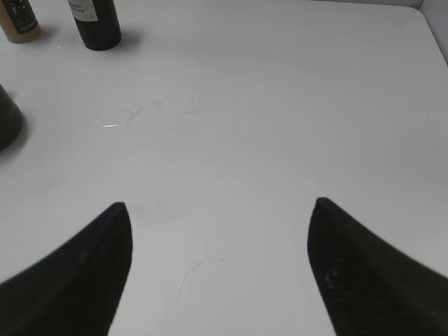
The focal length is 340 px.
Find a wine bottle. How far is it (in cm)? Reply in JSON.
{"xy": [94, 24], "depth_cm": 48.6}
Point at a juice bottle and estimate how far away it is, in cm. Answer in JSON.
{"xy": [17, 21], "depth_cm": 50.6}
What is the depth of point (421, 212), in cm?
35.4
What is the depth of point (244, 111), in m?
0.442
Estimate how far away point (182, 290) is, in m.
0.303
